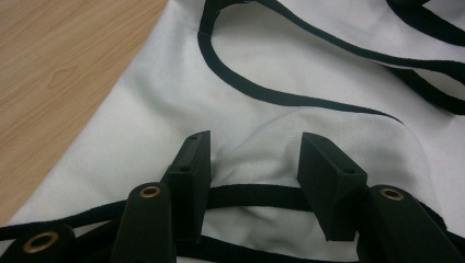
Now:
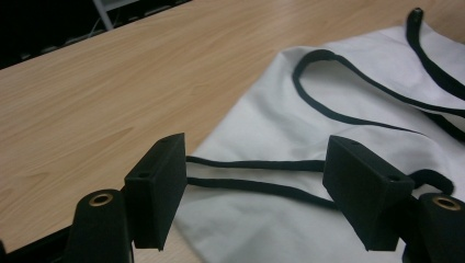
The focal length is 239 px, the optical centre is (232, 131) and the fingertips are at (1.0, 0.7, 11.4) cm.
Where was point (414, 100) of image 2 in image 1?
[373, 51]
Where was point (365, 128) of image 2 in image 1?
[302, 114]
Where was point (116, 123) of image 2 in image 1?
out of view
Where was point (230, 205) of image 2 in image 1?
out of view
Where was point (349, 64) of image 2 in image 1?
[276, 4]
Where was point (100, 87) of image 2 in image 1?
out of view
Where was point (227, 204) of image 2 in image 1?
out of view
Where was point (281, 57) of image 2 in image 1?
[174, 6]
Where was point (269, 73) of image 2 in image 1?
[155, 37]
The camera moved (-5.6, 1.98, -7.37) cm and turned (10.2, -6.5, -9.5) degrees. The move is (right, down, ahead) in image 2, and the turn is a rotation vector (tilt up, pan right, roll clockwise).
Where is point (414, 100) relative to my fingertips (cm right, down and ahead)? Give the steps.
Match in image 1: (373, 51)
Lens distortion: small
Without the rotation = (373, 51) rotated by (-10.2, 6.5, 9.5) degrees = (415, 119)
Disparity in y = 119 - 100 = 19 px
Pixels from centre = 119 - 131 = -12 px
Depth = (focal length * move down - pixels from centre * move ahead) / disparity = (239 * 1.98 - (-12) * (-7.37)) / 19 = (473.22 - 88.44) / 19 = 384.78 / 19 = 20.3 cm
Right of the camera: about 15.6 cm
Down from the camera: about -2.7 cm
From the fingertips = (right, down, depth) - fingertips = (15.6, -2.7, 20.3) - (1.0, 0.7, 11.4) = (14.6, -3.4, 8.9) cm
Between the fingers? no
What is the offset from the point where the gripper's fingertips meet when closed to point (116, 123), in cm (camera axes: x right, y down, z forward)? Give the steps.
Match in image 1: out of view, so can't triangulate
Depth by eye: about 21.8 cm
Right of the camera = (x - centre x) * depth / focal length = (116 - 232) * 21.8 / 239 = -10.6 cm
Down from the camera = (y - centre y) * depth / focal length = (123 - 131) * 21.8 / 239 = -0.7 cm
From the fingertips = (right, down, depth) - fingertips = (-10.6, -0.7, 21.8) - (1.0, 0.7, 11.4) = (-11.6, -1.4, 10.4) cm
Between the fingers? no
